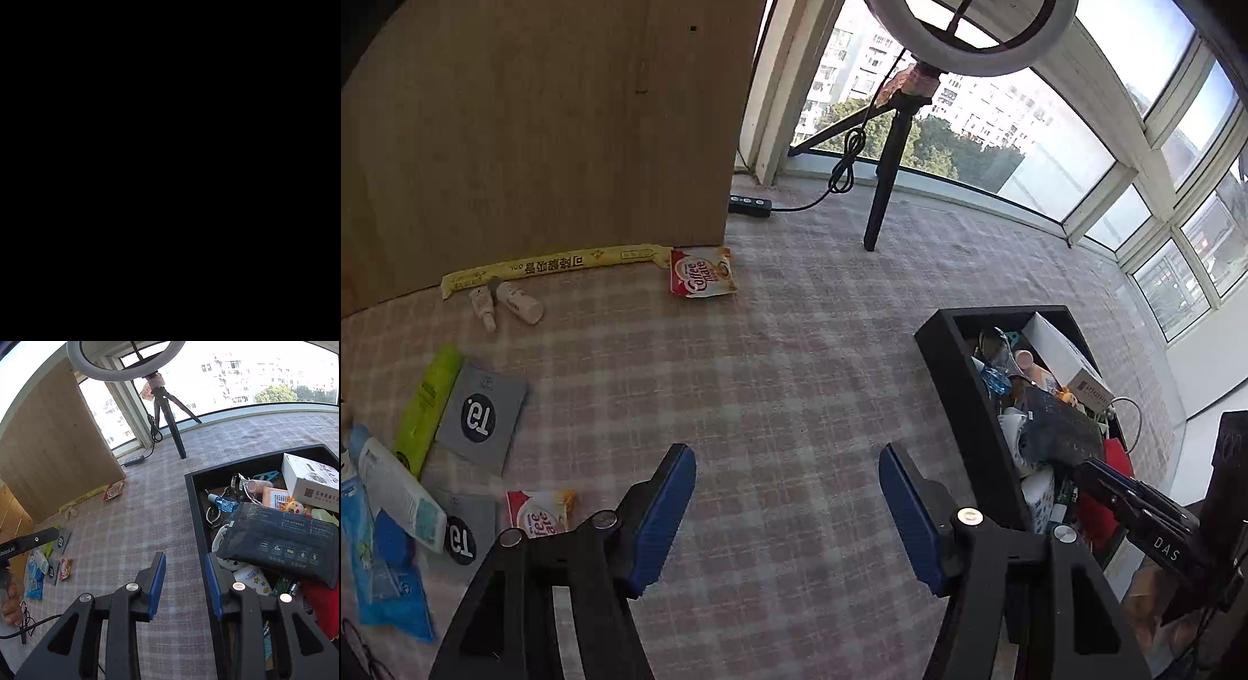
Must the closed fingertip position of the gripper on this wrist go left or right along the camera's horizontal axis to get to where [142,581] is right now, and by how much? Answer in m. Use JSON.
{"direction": "left", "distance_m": 0.029}

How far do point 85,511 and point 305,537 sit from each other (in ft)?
1.62

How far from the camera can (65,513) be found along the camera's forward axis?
0.48m

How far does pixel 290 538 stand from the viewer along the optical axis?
0.13 metres

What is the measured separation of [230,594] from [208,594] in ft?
0.34

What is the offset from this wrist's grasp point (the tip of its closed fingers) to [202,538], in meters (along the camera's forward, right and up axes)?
(0.073, 0.029, 0.003)

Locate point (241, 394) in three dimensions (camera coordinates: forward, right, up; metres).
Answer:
(0.380, 0.221, 0.381)

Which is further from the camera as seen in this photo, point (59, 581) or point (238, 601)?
point (59, 581)

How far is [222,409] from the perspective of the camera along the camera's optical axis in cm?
43.0

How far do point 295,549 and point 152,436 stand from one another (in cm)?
38.7

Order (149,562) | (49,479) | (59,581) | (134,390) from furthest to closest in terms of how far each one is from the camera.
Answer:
1. (49,479)
2. (134,390)
3. (59,581)
4. (149,562)

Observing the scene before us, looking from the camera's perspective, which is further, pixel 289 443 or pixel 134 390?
pixel 134 390

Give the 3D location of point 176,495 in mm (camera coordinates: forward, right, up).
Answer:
(325, 15, 31)

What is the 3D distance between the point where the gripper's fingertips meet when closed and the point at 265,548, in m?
0.09

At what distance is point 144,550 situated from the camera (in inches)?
11.11

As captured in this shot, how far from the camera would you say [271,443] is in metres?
0.31

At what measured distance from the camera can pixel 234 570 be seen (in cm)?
16.8

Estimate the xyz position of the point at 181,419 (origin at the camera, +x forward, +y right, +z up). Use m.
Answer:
(0.465, 0.033, 0.299)

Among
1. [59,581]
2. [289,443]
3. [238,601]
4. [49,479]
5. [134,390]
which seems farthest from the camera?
[49,479]

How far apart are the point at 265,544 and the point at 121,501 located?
1.078 feet

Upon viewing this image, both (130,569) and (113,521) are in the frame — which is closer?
(130,569)

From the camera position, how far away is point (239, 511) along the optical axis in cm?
18.6

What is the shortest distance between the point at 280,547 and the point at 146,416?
1.579 ft

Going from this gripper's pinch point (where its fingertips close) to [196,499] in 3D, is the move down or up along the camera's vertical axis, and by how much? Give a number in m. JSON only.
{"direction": "up", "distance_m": 0.056}

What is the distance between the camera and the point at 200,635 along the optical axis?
170mm

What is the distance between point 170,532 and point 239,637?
241 millimetres

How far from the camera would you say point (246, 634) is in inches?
1.68
